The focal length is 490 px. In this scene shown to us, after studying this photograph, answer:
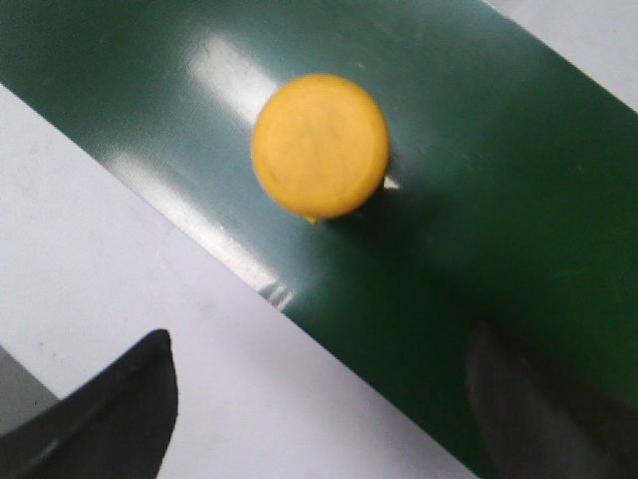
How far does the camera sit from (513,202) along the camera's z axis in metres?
0.196

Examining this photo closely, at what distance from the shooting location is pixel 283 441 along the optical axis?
0.283 metres

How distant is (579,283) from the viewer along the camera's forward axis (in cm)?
19.4

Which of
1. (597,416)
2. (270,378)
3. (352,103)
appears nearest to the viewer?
(597,416)

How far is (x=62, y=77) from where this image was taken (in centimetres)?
21.8

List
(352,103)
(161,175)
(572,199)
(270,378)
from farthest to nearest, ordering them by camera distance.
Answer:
(270,378)
(161,175)
(572,199)
(352,103)

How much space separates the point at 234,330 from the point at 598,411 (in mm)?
230

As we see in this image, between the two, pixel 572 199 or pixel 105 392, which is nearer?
pixel 105 392

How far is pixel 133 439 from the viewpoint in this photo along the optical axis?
0.301ft

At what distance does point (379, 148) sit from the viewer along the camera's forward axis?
10.2cm

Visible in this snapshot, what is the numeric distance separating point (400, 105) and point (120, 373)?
0.491 ft

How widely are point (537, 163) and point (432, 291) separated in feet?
0.214

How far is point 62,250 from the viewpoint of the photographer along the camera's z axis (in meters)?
0.295

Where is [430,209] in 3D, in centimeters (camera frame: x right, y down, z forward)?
(4.6, -0.8, 20.0)

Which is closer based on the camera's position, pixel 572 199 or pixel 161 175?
pixel 572 199

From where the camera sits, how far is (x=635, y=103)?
25.3cm

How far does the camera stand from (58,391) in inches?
11.75

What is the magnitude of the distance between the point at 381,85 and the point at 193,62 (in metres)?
0.080

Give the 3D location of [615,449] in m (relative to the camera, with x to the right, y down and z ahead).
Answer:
(0.039, 0.029, 0.065)

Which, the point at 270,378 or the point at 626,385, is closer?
the point at 626,385

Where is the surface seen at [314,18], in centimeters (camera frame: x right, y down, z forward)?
(-0.1, -8.6, 20.3)

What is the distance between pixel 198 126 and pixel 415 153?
0.302ft

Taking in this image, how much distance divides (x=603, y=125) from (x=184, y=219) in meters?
0.172
